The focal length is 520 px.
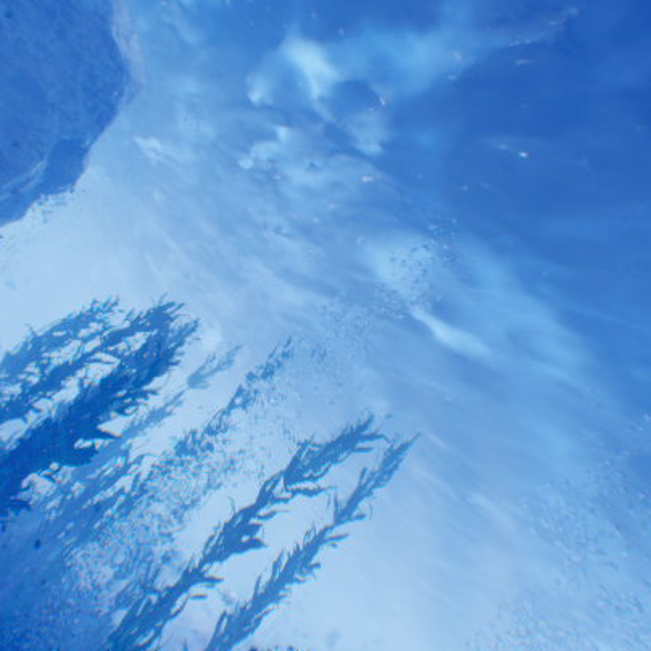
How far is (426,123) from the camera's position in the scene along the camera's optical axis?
36.9 feet

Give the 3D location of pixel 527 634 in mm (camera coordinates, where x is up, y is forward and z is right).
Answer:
(-14005, 25998, 9178)

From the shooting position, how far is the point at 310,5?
11.2m

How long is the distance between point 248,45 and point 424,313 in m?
9.19

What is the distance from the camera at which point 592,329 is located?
39.1ft

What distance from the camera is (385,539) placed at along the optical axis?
32.8m

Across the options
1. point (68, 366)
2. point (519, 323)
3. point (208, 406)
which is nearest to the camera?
point (68, 366)

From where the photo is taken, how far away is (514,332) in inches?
538

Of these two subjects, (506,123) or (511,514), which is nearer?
(506,123)

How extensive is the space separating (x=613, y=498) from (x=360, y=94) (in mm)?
12820

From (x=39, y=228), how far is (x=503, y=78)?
57.2 meters

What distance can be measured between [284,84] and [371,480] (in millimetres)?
10326

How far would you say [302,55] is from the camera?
12384 mm

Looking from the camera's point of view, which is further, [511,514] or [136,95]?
[511,514]

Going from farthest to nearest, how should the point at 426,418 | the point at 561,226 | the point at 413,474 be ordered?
the point at 413,474 → the point at 426,418 → the point at 561,226

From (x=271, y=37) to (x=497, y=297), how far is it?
8.84 metres

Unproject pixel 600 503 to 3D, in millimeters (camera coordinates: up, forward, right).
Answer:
(-4941, 15807, 7733)

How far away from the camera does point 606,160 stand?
30.3 feet

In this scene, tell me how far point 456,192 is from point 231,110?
8242 millimetres

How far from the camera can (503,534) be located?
69.9 feet

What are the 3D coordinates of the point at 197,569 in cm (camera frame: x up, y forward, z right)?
(-411, 912, -222)

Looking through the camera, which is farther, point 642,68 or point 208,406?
point 208,406

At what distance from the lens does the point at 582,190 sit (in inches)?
390
